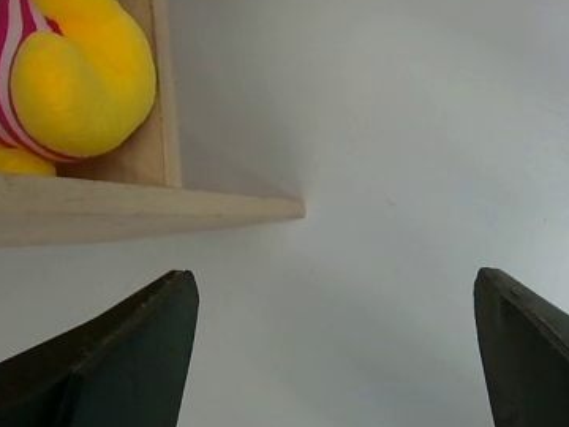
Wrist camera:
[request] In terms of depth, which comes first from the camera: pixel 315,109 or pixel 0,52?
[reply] Pixel 0,52
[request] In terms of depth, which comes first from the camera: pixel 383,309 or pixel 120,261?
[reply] Pixel 383,309
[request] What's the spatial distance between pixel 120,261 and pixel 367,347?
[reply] Roughly 0.239 m
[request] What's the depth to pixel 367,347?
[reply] Roughly 0.496 m
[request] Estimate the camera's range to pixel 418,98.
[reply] Roughly 0.484 m
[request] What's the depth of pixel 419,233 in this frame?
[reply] Roughly 0.483 m
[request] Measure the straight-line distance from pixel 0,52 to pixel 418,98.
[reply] Roughly 0.314 m
